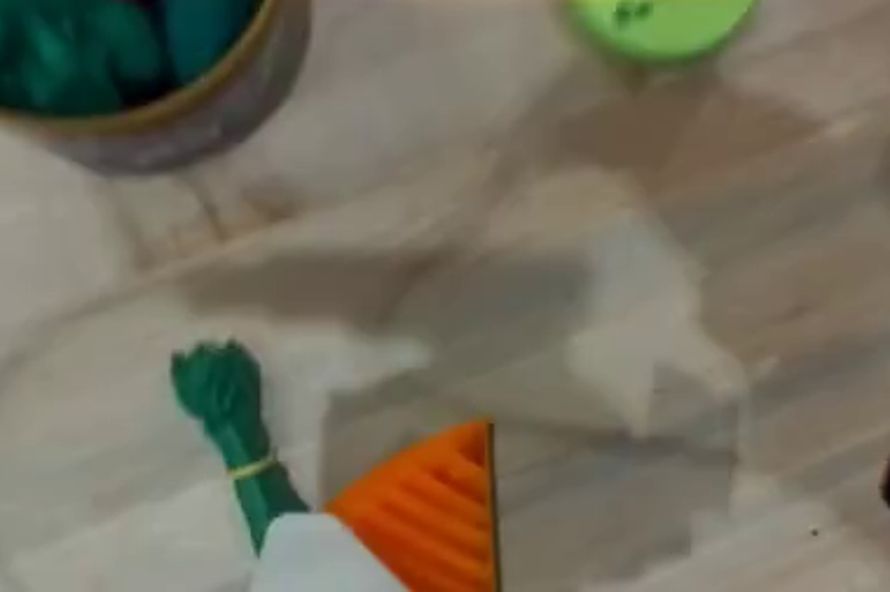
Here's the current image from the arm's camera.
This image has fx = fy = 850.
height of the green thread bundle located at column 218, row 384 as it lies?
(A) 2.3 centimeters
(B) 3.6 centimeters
A
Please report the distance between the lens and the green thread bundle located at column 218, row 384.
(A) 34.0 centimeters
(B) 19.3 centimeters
A
